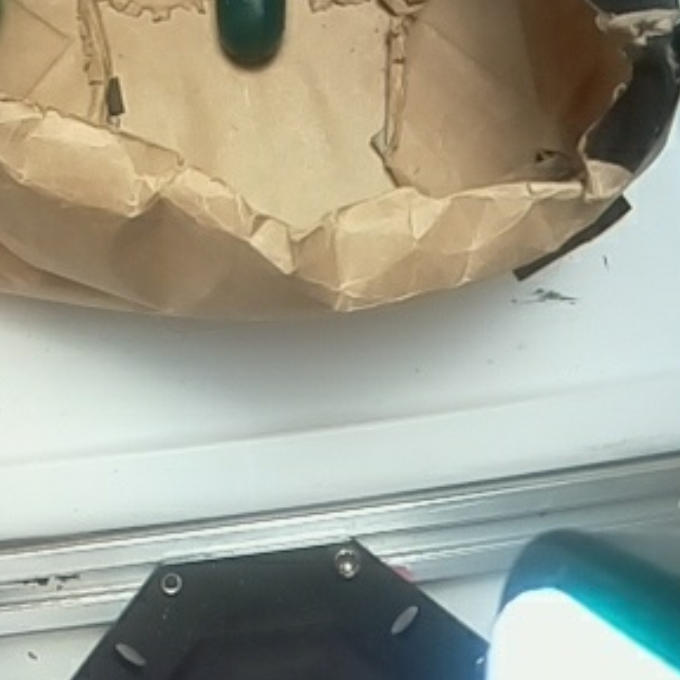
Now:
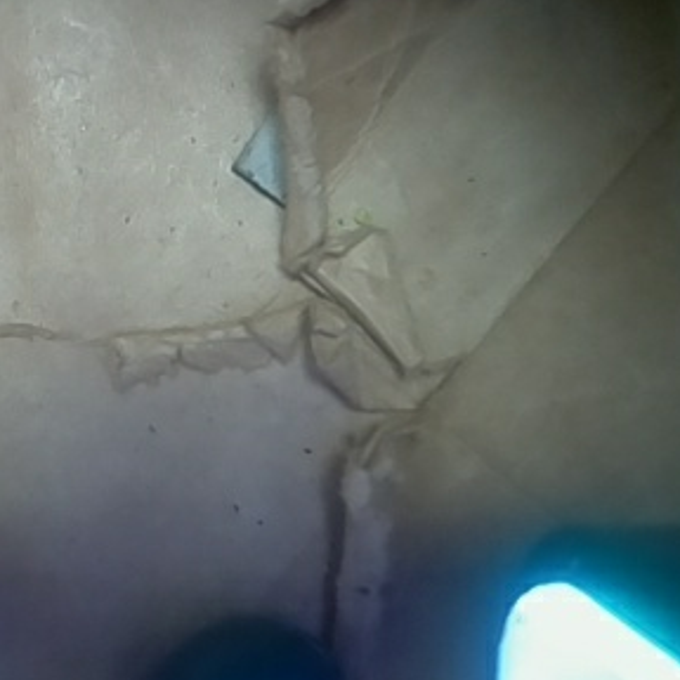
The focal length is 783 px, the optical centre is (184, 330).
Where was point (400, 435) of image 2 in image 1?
[409, 23]
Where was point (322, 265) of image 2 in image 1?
out of view
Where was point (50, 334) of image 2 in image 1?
out of view
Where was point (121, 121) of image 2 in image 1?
out of view
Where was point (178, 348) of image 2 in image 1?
out of view
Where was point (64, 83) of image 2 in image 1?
out of view
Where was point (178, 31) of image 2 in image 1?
out of view
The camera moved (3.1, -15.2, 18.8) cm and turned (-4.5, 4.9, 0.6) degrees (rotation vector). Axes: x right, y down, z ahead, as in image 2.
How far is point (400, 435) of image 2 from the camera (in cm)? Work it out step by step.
Same point in image 1: (409, 23)
Lens distortion: small
Without the rotation = (409, 23) rotated by (4.5, -4.9, -0.6) degrees = (341, -45)
Parallax in y = -45 - 435 = -480 px
Pixels from centre = -45 - 330 = -375 px
Depth = (focal length * move down - pixels from centre * move ahead) / parallax = (783 * (-15.2) - (-375) * 18.8) / (-480) = (-11901.6 - (-7050)) / (-480) = -4851.6 / (-480) = 10.1 cm
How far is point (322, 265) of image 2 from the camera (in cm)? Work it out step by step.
Same point in image 1: out of view, so can't triangulate
Depth: about 9.6 cm
